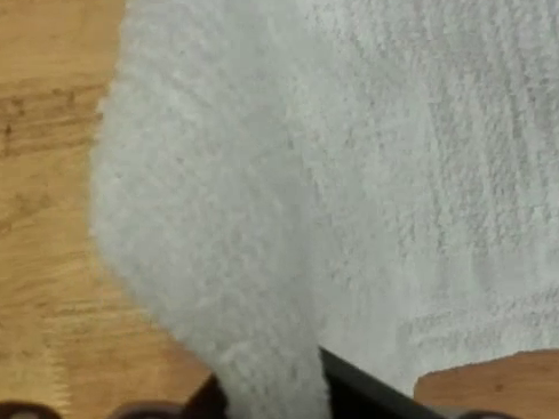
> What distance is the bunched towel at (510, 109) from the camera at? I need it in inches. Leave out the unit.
9.1
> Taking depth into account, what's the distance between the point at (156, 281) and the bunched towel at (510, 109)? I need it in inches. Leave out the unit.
4.6
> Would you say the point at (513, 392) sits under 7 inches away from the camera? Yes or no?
no
